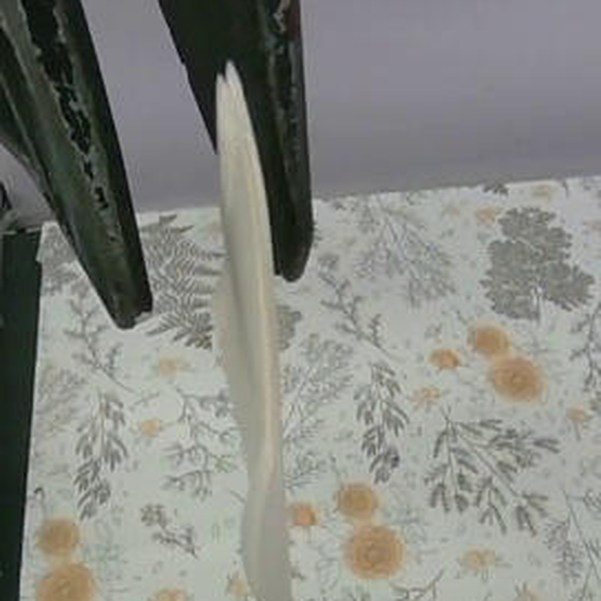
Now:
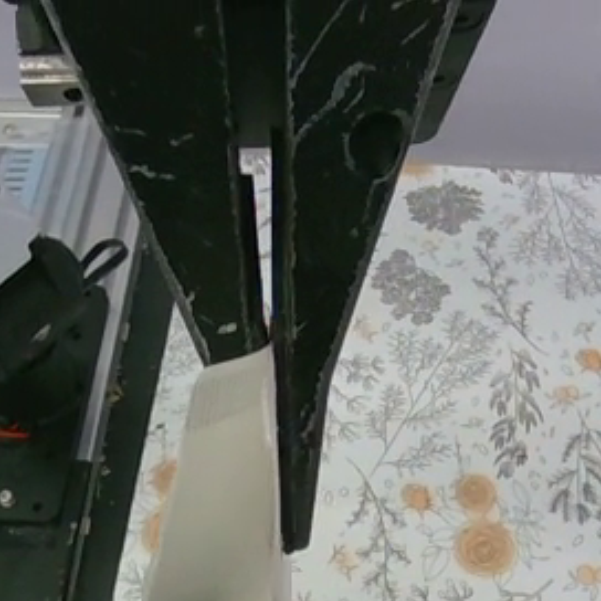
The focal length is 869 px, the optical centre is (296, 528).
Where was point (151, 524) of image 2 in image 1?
[42, 587]
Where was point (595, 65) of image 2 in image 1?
[400, 91]
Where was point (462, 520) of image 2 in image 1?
[348, 529]
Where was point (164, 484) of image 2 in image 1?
[50, 546]
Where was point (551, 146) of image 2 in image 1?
[376, 171]
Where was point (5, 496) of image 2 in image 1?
out of view
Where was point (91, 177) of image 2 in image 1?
out of view
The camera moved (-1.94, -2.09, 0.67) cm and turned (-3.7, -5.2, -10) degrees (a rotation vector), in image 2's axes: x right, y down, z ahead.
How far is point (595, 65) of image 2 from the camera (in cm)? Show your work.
In image 1: (400, 91)
Lens distortion: too large to triangulate
Depth ~ 69.0 cm
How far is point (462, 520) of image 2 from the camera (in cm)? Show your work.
In image 1: (348, 529)
Lens distortion: small
Corrected for the turn = (348, 529) rotated by (3.7, 5.2, 10) degrees = (432, 489)
Disparity in y = 489 - 520 = -31 px
Pixels from centre = 489 - 528 = -39 px
Depth = (focal length * move down - pixels from centre * move ahead) / disparity = (869 * (-2.09) - (-39) * 0.67) / (-31) = (-1816.21 - (-26.13)) / (-31) = -1790.08 / (-31) = 57.7 cm
